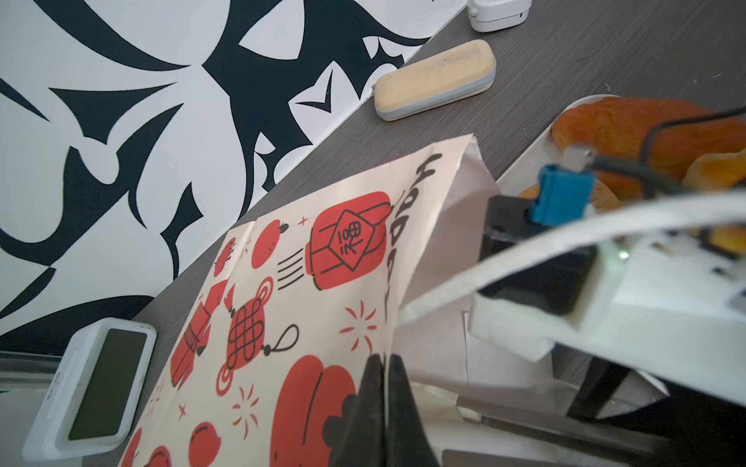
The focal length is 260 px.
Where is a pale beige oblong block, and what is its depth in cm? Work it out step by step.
Pixel: (436, 76)
Edges: (425, 58), (443, 105)
Span in the image = √((443 - 425)² + (105 - 58)²) = 50 px
Real span ≈ 7.0 cm
Distance from the camera = focal length · real span / span in the image = 260 · 7.0 / 50 = 36.4 cm
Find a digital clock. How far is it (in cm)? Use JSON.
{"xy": [101, 384], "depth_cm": 31.1}
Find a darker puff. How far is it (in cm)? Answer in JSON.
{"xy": [629, 125], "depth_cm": 23.7}
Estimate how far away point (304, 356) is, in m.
0.135
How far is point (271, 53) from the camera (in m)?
0.386
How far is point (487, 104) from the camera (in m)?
0.366
